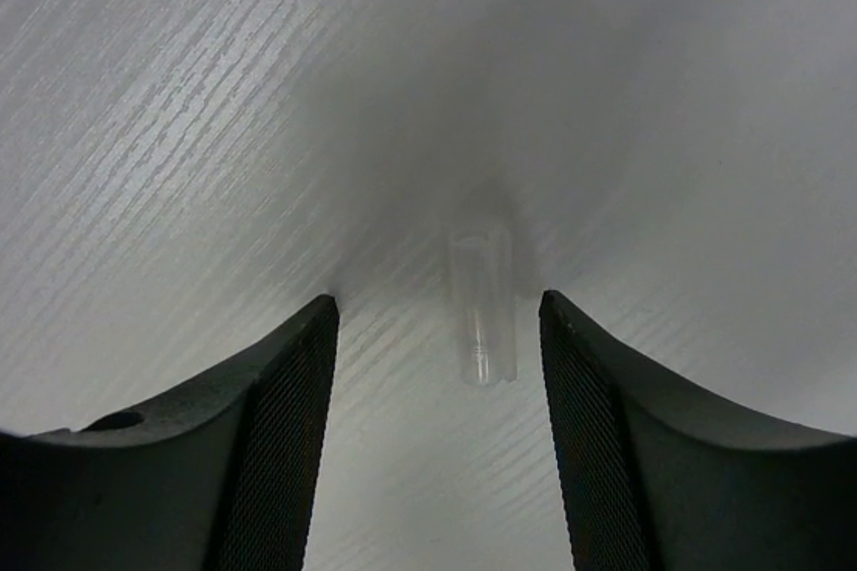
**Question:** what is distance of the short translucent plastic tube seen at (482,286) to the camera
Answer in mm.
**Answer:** Looks like 152mm.

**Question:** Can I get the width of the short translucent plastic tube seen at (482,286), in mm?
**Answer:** Maybe 15mm.

